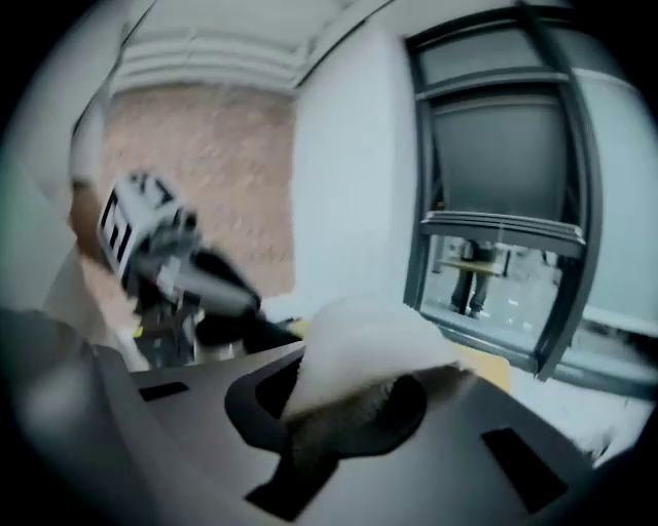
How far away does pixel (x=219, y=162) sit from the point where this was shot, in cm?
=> 94.2 centimeters
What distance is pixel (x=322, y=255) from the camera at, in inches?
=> 44.2 inches
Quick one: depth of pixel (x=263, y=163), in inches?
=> 45.2 inches
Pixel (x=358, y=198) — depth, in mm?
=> 792 millimeters
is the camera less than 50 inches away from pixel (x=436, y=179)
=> yes
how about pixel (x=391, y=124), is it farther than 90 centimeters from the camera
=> no
